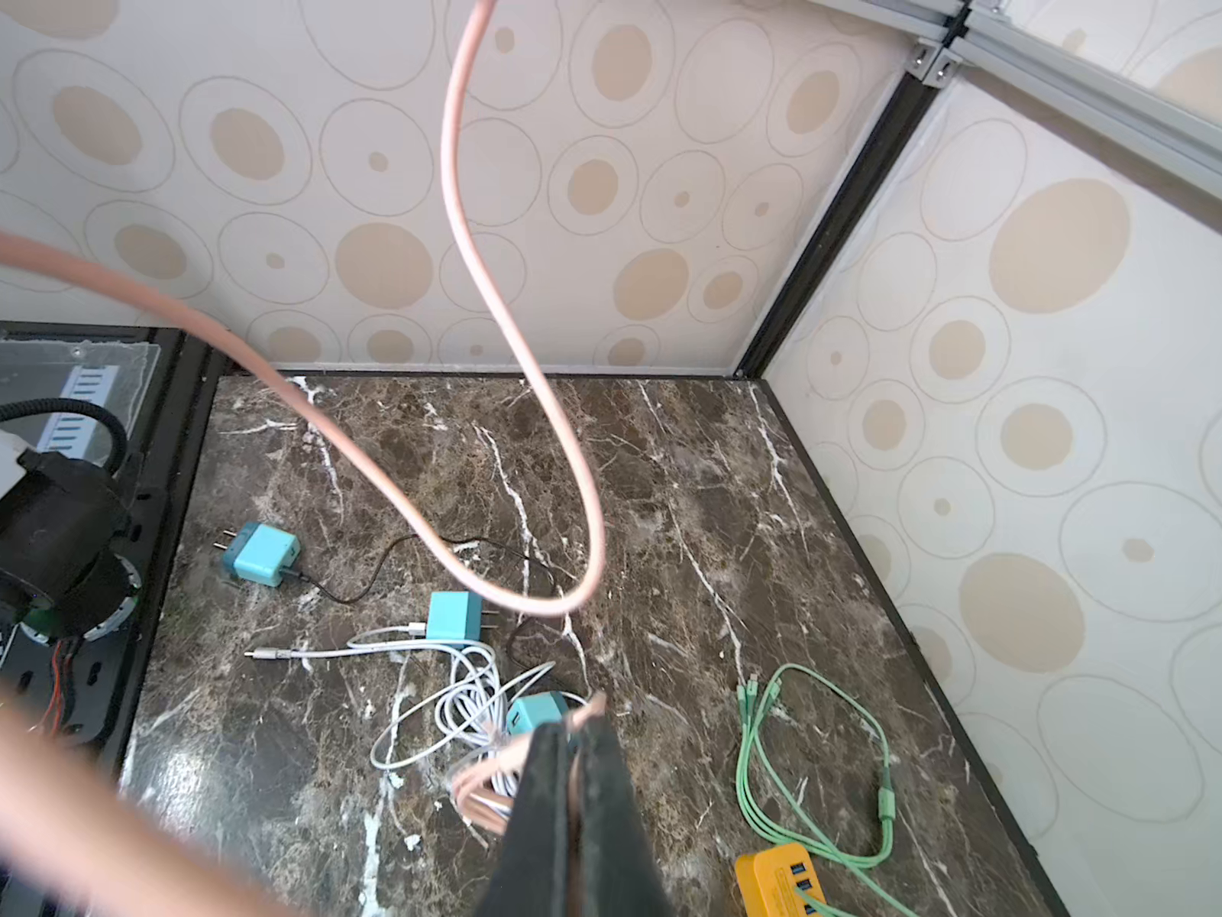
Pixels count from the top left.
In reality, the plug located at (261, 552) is 5cm wide.
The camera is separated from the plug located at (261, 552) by 44cm.
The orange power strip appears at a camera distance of 38cm.
